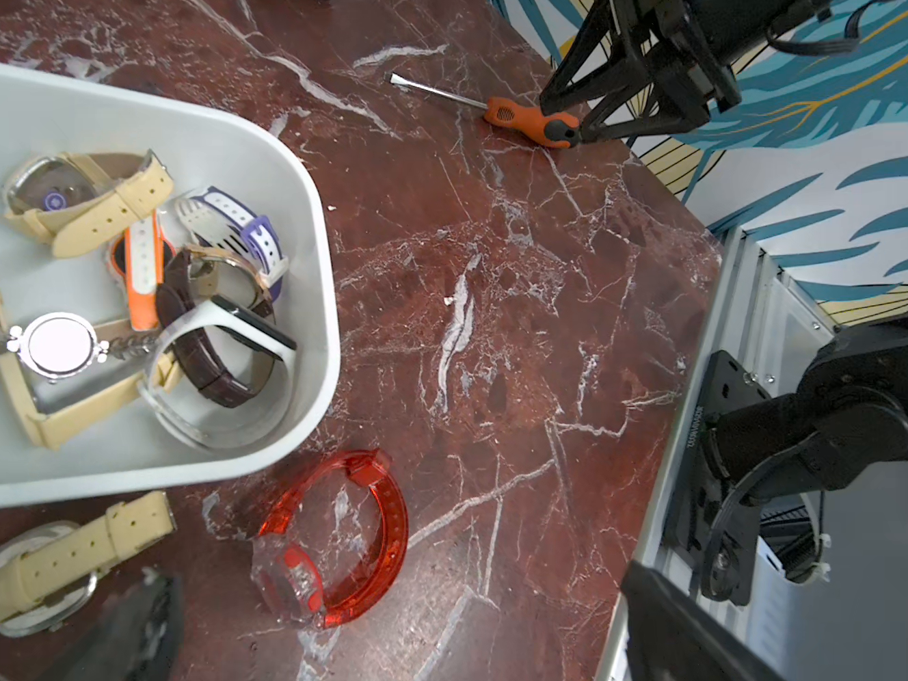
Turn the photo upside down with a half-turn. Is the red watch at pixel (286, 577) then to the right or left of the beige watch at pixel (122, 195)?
Left.

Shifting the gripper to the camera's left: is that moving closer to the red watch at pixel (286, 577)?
Yes.

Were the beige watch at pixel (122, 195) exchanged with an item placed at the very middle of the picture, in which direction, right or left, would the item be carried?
Left.

